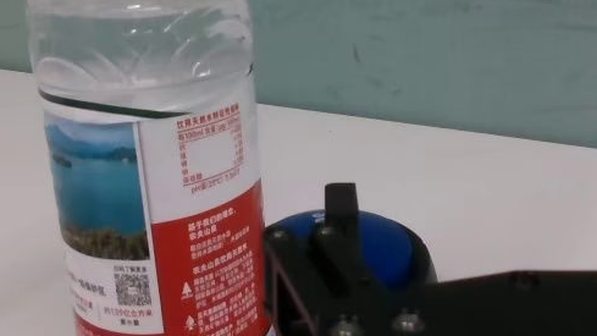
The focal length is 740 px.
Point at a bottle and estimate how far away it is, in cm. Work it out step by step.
Pixel: (143, 95)
Edges: (38, 91), (252, 76)
Apparent size = √((252 − 38)² + (91 − 76)²) = 215 px
Real size ≈ 6.0 cm
Distance from the camera = focal length × real size ÷ apparent size = 740 × 6.0 ÷ 215 = 20.7 cm
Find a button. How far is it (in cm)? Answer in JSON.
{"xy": [380, 240], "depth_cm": 30.2}
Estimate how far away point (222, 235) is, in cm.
21.7
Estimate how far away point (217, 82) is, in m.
0.207
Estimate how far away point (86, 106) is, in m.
0.197
